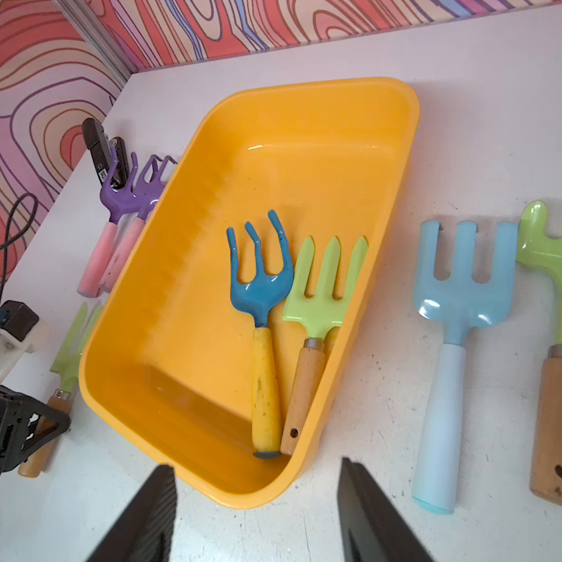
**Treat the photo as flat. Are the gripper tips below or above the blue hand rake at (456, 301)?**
below

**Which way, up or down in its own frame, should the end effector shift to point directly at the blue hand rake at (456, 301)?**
down

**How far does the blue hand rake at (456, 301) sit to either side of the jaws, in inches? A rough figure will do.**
6 inches right

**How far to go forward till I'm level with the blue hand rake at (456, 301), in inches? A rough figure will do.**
7 inches

